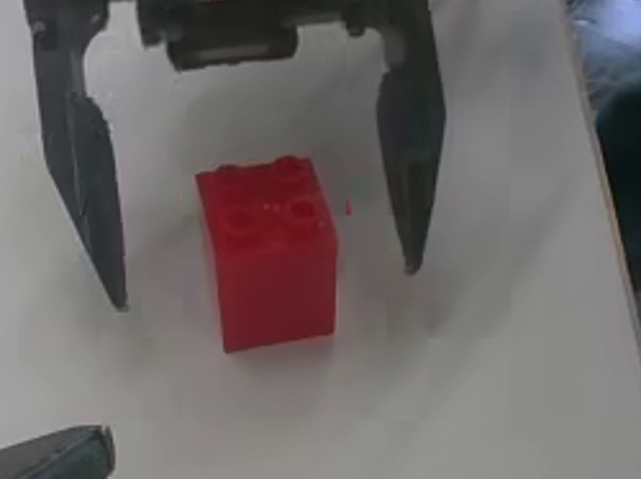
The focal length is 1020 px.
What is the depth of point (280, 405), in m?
0.251
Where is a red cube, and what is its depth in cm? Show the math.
Location: (270, 226)
Opposite edges: (260, 166), (288, 341)
Size in the image = √((288 - 260)² + (341 - 166)²) = 177 px
Physical size ≈ 4.4 cm
Depth = focal length × physical size / size in the image = 1020 × 4.4 / 177 = 25.4 cm
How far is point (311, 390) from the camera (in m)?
0.253
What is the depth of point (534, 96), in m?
0.315
